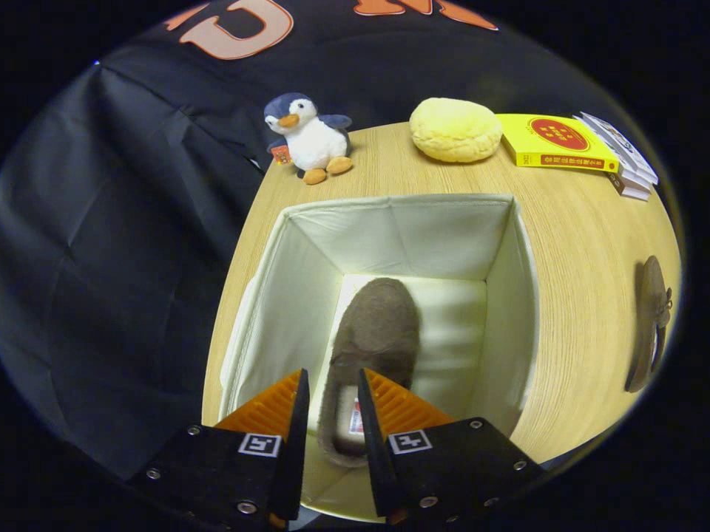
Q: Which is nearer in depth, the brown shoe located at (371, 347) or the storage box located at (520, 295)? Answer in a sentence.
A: Comparing the brown shoe located at (371, 347) with the storage box located at (520, 295), the nearer to the camera is the storage box.
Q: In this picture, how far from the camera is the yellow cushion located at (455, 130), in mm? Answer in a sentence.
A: The yellow cushion located at (455, 130) appears at a camera distance of 300 mm.
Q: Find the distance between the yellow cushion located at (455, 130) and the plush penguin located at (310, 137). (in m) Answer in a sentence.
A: From the yellow cushion located at (455, 130) to the plush penguin located at (310, 137) it is 0.262 m.
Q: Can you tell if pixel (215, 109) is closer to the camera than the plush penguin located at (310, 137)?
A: nope
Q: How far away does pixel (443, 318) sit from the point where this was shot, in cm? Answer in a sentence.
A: From where the picture was taken, pixel (443, 318) is about 26.2 cm away.
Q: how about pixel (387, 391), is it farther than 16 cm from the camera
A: nope
